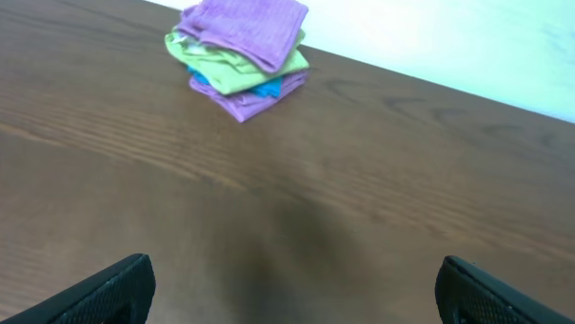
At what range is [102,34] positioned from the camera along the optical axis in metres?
0.492

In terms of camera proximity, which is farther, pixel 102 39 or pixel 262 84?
pixel 102 39

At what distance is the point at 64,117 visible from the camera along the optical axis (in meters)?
0.384

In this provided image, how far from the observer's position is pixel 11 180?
0.325 metres

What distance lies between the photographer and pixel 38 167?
34.0 centimetres

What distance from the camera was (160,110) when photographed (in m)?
0.425

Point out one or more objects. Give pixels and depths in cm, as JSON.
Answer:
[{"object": "white wall", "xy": [481, 37], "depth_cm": 57.6}]

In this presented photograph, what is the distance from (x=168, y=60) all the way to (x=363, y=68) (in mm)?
357

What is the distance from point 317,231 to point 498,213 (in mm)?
291

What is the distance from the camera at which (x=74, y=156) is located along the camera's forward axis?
1.169ft

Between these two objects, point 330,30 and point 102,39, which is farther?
point 330,30

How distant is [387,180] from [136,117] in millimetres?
355

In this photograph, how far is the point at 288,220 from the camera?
14.52 inches

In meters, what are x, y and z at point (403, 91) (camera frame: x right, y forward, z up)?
(0.222, 0.589, 0.136)

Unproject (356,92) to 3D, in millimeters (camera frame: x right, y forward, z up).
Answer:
(123, 550, 123)

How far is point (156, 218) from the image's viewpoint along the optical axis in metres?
0.335

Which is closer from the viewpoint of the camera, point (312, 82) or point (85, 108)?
point (85, 108)

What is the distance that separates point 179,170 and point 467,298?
349 mm
